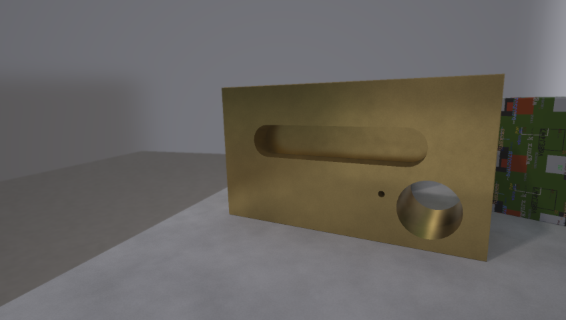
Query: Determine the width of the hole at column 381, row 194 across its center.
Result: 0.5cm
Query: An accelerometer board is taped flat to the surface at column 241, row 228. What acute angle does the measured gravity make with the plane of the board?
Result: 90°
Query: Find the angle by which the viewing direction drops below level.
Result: 11°
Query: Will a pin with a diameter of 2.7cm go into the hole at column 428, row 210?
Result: Yep
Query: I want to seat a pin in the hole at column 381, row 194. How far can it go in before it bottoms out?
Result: 0.8cm
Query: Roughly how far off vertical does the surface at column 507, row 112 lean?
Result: 0°
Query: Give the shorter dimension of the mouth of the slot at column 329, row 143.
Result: 2.9cm
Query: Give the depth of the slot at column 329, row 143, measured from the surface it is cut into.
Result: 2.0cm
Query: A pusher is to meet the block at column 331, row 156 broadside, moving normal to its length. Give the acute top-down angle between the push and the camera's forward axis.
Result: 29°
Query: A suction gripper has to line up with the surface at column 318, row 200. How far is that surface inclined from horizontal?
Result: 90°
